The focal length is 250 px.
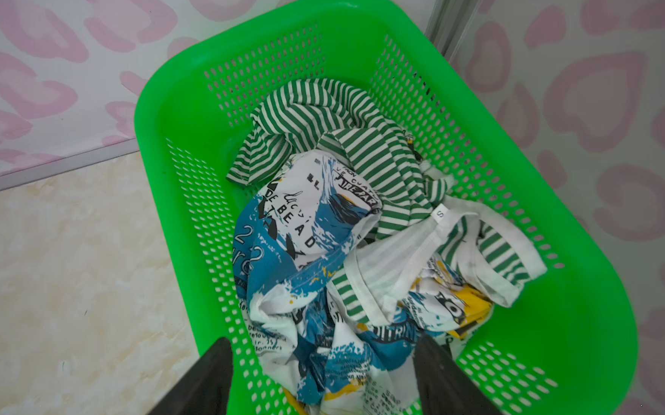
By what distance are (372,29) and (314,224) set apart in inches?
7.79

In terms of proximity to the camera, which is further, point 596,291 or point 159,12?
point 159,12

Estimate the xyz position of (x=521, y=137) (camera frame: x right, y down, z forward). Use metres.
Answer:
(0.207, -0.073, 0.288)

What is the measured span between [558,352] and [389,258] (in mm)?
128

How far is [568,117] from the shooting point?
9.41 inches

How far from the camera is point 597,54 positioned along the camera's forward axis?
0.678 feet

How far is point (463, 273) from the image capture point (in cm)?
21.7

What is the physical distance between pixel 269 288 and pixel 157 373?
176mm

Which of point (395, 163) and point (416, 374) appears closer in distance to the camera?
point (416, 374)

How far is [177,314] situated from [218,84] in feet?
0.74

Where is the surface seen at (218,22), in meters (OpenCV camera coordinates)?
(-0.113, -0.171, 0.243)

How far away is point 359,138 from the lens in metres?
0.25

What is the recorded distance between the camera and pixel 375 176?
23.9 centimetres

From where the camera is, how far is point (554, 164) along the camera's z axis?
0.862ft

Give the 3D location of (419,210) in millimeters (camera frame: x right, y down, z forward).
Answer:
(76, 3, 227)

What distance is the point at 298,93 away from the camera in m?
0.28

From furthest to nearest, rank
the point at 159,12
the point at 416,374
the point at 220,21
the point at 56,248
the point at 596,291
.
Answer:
the point at 56,248 → the point at 220,21 → the point at 159,12 → the point at 596,291 → the point at 416,374

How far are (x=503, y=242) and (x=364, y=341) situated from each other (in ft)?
0.43

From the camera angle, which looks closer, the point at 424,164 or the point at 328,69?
the point at 424,164

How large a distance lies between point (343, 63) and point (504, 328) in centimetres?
29.4

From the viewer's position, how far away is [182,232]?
0.19 metres

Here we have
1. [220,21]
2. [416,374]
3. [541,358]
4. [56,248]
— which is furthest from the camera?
[56,248]

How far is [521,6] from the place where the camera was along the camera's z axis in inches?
9.76
